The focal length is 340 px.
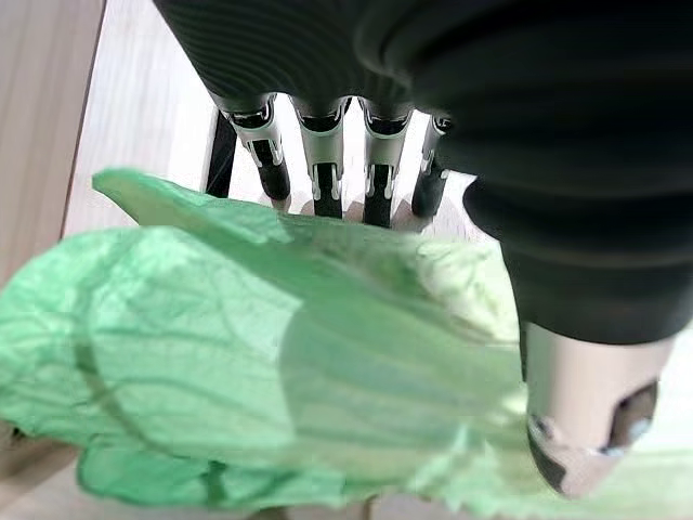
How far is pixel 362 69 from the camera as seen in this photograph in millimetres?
73

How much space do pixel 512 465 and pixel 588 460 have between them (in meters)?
0.03

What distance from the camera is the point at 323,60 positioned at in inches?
2.75

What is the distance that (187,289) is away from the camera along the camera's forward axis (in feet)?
0.41

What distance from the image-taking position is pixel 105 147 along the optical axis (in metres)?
0.16

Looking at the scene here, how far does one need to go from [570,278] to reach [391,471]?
0.268ft

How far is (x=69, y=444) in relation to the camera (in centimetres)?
10.4

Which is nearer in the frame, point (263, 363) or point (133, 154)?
point (263, 363)

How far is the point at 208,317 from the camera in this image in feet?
0.39

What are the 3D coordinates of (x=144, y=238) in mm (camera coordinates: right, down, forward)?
(-87, -17, 140)

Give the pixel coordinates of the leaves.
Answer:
(272, 367)

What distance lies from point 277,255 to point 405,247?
0.165ft

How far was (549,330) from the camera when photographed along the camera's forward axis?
7.0cm

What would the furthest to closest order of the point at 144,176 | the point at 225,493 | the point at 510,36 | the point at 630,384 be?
the point at 144,176 → the point at 225,493 → the point at 630,384 → the point at 510,36

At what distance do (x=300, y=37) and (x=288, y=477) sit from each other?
12.0 centimetres

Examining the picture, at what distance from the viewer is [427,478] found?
106 mm

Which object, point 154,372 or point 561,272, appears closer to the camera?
point 561,272

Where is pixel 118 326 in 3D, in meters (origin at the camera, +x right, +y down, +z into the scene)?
(-0.082, 0.016, 0.118)
